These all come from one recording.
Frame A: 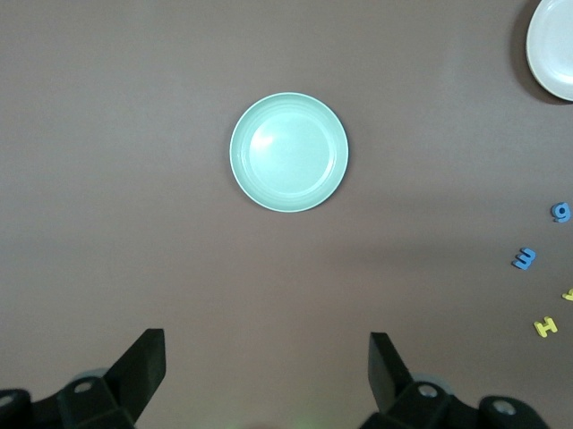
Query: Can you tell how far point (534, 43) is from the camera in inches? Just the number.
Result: 21.7
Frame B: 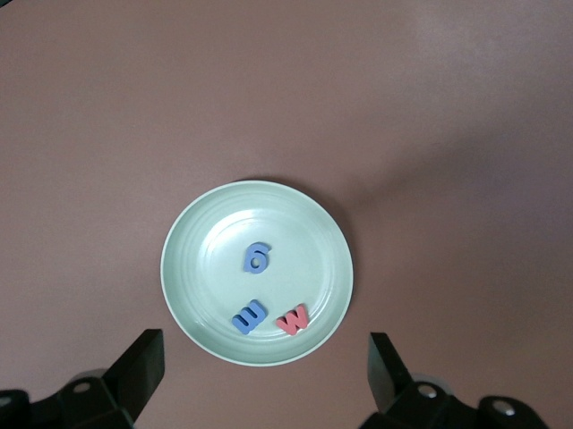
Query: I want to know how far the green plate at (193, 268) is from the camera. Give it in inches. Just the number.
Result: 14.9
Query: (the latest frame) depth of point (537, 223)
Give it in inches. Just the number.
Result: 13.9
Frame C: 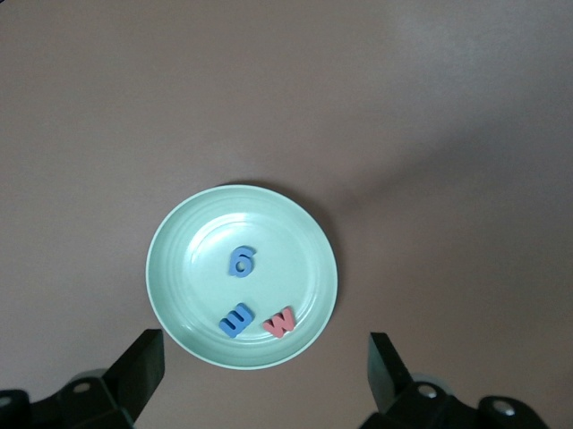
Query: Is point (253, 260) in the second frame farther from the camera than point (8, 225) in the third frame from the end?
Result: No
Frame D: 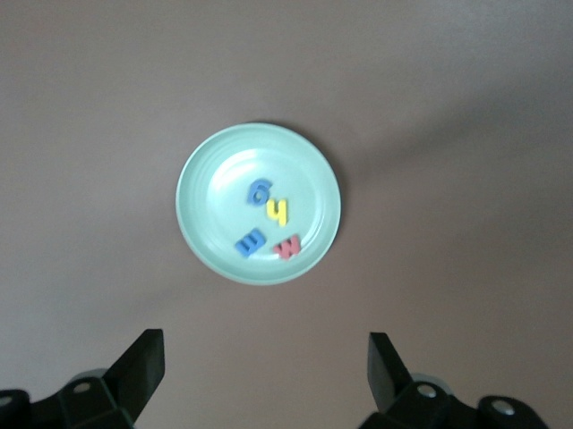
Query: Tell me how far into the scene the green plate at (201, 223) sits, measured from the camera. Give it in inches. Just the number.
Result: 17.6
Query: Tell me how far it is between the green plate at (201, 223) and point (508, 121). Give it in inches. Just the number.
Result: 15.1
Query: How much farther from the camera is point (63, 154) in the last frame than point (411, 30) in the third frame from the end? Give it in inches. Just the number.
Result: 4.4
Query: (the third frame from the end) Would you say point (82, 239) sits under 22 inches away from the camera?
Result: Yes
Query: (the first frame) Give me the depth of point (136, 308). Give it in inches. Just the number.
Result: 26.2
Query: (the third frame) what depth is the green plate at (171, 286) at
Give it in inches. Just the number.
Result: 14.9
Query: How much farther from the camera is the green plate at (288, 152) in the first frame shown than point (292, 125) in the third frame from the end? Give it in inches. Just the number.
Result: 9.8
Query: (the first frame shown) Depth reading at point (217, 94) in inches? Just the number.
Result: 23.4
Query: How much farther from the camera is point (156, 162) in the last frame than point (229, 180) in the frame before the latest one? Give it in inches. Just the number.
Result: 2.8
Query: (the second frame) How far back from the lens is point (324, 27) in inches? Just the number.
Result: 13.3
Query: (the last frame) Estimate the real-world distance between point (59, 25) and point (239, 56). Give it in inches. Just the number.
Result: 8.4
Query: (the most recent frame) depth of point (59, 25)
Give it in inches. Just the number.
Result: 15.7
